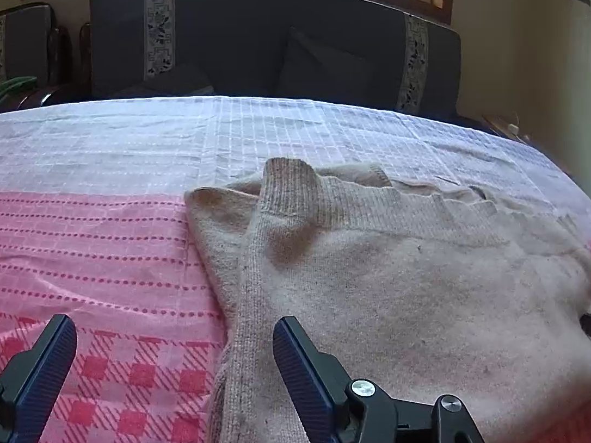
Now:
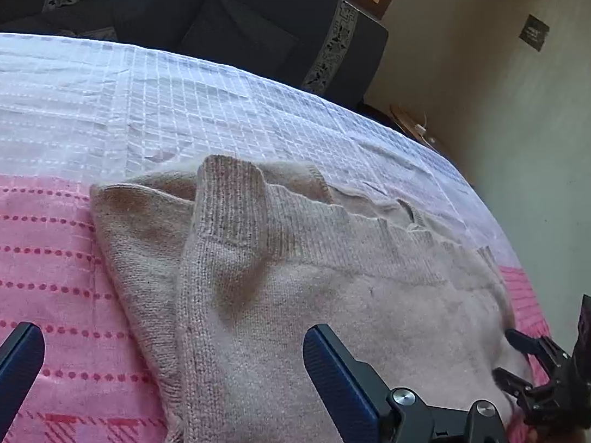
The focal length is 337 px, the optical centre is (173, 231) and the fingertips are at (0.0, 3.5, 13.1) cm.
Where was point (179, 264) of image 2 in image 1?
[245, 234]
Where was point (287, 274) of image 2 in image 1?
[334, 236]
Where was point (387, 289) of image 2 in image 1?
[439, 248]
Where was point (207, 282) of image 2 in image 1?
[261, 238]
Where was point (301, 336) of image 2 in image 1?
[346, 281]
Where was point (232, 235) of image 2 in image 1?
[284, 209]
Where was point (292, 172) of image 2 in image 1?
[354, 171]
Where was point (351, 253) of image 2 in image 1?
[400, 221]
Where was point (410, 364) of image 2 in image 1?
[467, 313]
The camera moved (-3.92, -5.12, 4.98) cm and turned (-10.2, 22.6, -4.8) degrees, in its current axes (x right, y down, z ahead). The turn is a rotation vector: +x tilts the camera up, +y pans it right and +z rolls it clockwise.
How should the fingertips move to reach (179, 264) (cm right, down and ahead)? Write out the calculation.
Match in image 1: (245, 234)
Lens distortion: small
Without the rotation = (245, 234) rotated by (10.2, -22.6, 4.8) degrees = (112, 173)
Disparity in y = 173 - 264 = -91 px
Pixels from centre = 173 - 231 = -58 px
Depth = (focal length * move down - pixels from centre * move ahead) / disparity = (337 * (-5.12) - (-58) * 4.98) / (-91) = (-1725.44 - (-288.84)) / (-91) = -1436.6 / (-91) = 15.8 cm
Right of the camera = (x - centre x) * depth / focal length = (179 - 173) * 15.8 / 337 = 0.3 cm
Down from the camera = (y - centre y) * depth / focal length = (264 - 231) * 15.8 / 337 = 1.5 cm
From the fingertips = (right, down, depth) - fingertips = (0.3, 1.5, 15.8) - (0.0, 3.5, 13.1) = (0.3, -2.0, 2.7) cm
Is that point where the fingertips would close? no
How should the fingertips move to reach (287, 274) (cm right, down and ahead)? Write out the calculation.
Match in image 1: (334, 236)
Lens distortion: too large to triangulate
Depth by eye ~ 17.0 cm
Right of the camera ~ 6.0 cm
Down from the camera ~ 2.3 cm
From the fingertips = (right, down, depth) - fingertips = (6.0, 2.3, 17.0) - (0.0, 3.5, 13.1) = (6.0, -1.2, 3.9) cm
Is that point where the fingertips would close? no
